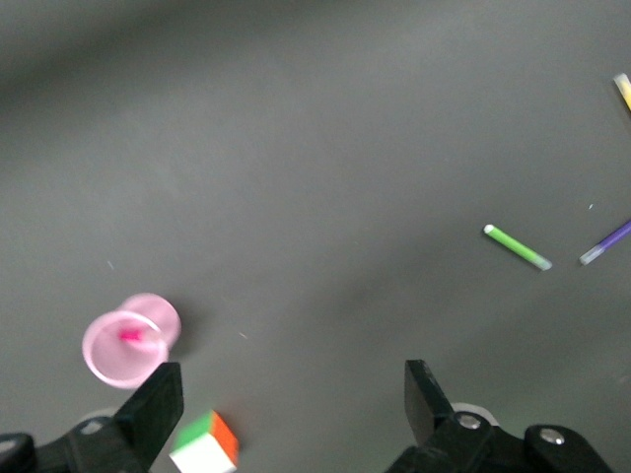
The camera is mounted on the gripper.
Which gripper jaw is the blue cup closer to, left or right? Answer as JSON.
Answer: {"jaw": "left", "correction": "The cup is pink, not blue."}
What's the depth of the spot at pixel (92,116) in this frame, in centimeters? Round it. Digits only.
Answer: 50
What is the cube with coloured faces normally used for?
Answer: Solving as a puzzle
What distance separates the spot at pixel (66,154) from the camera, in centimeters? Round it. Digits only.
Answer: 50
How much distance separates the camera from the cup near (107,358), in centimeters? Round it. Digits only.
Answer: 47
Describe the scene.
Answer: A plain grey surface is seen from above, with two black gripper jaws along the bottom edge. A pink cup and a multicoloured cube are near the left jaw. Green, purple and yellow pen-like sticks lie toward the right, with the yellow one cut off by the edge.
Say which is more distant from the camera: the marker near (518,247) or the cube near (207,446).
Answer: marker
